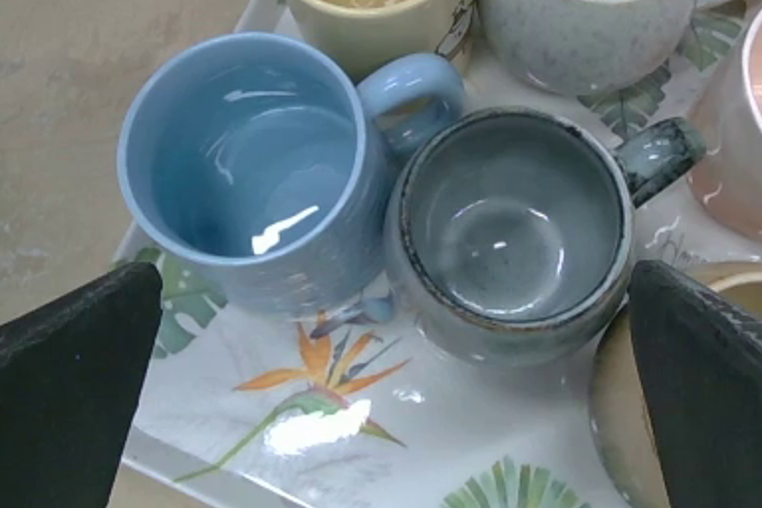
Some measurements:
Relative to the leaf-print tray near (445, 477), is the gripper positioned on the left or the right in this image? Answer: Left
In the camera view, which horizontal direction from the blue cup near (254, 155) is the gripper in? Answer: Right
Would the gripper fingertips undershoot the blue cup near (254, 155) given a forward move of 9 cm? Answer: Yes
